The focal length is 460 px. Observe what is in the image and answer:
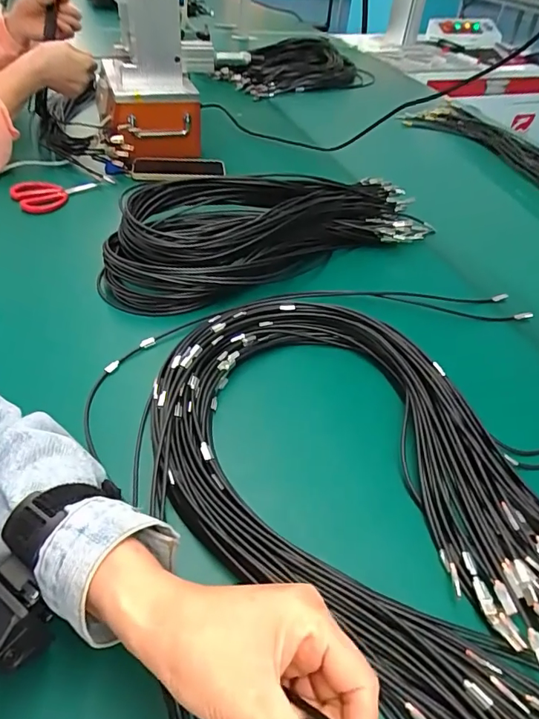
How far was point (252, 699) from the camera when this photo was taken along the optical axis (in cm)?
18.6

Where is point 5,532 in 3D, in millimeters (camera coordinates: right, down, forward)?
(-156, 102, 273)

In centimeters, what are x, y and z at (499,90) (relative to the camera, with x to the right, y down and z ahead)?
(95.2, -111.2, 191.6)

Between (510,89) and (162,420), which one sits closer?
(162,420)

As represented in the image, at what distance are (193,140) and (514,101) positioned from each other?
67.09 inches

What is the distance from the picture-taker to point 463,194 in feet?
3.59

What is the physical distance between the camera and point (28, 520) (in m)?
0.27

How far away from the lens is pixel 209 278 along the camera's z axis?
0.56 metres

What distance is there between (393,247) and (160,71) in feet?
1.89

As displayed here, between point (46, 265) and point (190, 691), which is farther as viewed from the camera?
point (46, 265)

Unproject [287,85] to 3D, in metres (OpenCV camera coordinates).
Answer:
(0.054, -0.816, 1.375)

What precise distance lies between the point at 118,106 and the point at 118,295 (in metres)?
0.48

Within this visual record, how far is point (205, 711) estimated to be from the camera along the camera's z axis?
0.19 meters

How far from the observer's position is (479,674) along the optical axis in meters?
0.29

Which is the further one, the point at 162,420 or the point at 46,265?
the point at 46,265

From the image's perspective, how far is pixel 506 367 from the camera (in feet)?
2.19

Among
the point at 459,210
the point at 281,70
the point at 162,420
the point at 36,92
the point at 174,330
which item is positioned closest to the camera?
the point at 162,420

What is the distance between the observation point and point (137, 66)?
87.8cm

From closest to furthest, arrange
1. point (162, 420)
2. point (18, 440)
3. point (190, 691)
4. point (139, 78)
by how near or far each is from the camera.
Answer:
point (190, 691) → point (18, 440) → point (162, 420) → point (139, 78)

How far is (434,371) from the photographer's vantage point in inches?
18.30

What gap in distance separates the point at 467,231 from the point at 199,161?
26.11 inches

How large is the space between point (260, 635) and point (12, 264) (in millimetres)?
987
